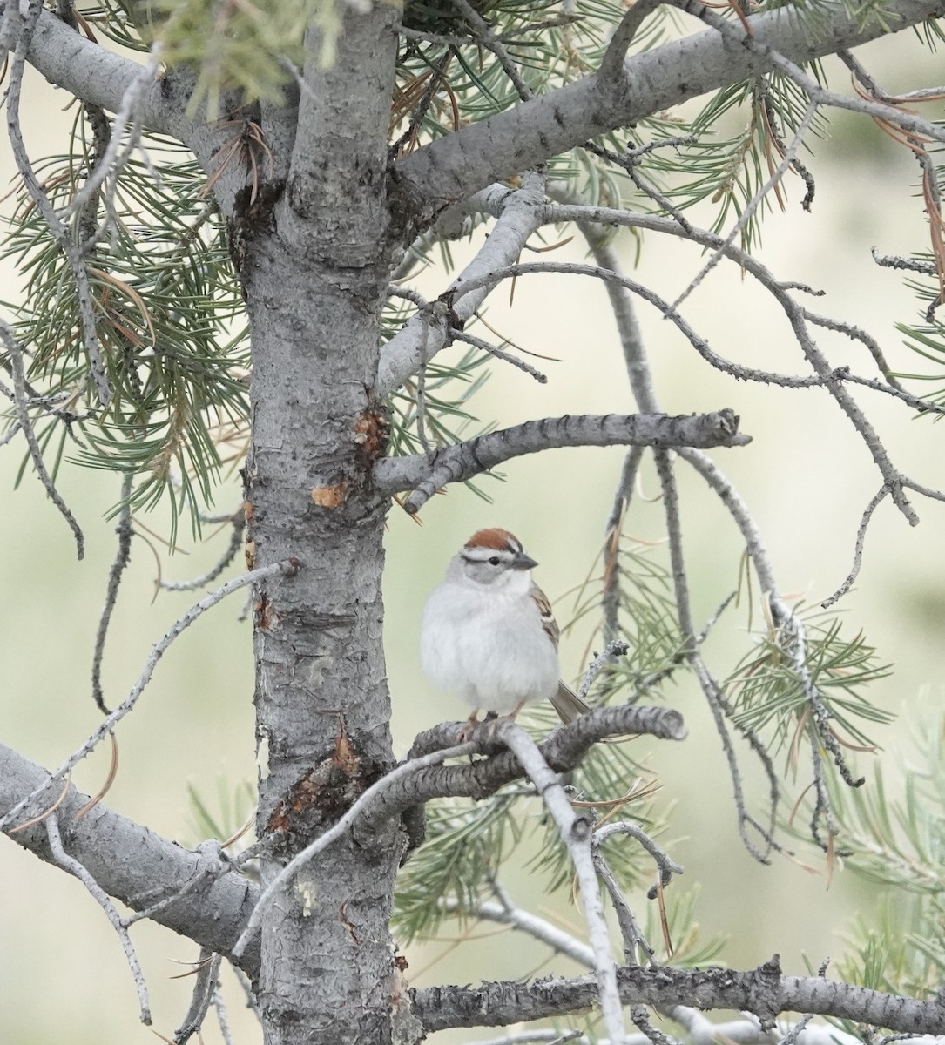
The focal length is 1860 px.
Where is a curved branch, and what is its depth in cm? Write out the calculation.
Pixel: (550, 438)
Endpoints: (374, 475), (735, 416)
Size in pixels = sqrt((735 - 374)**2 + (475 - 416)**2) = 366 px
Physical size ~ 16.2 cm
Depth = focal length * physical size / size in pixels = 1860 * 16.2 / 366 = 82.3 cm
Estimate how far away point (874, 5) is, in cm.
74.4
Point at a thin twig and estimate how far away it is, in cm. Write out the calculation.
Pixel: (338, 832)
Endpoints: (233, 947), (474, 743)
Size in pixels = sqrt((474 - 233)**2 + (947 - 743)**2) = 316 px
Physical size ~ 13.5 cm
Depth = focal length * physical size / size in pixels = 1860 * 13.5 / 316 = 79.5 cm
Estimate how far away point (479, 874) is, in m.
1.314
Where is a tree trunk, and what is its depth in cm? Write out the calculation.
Pixel: (329, 549)
Endpoints: (314, 37), (322, 1039)
Size in pixels = sqrt((322 - 314)**2 + (1039 - 37)**2) = 1002 px
Physical size ~ 49.2 cm
Depth = focal length * physical size / size in pixels = 1860 * 49.2 / 1002 = 91.3 cm
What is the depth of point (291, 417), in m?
0.905
